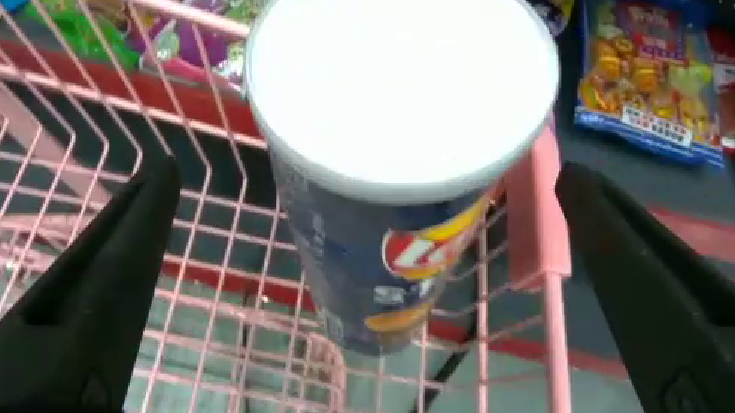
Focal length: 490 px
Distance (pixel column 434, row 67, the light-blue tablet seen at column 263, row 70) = no light-blue tablet in this image
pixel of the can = column 403, row 102
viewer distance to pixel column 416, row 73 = 11.1 centimeters
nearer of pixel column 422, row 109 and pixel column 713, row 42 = pixel column 422, row 109
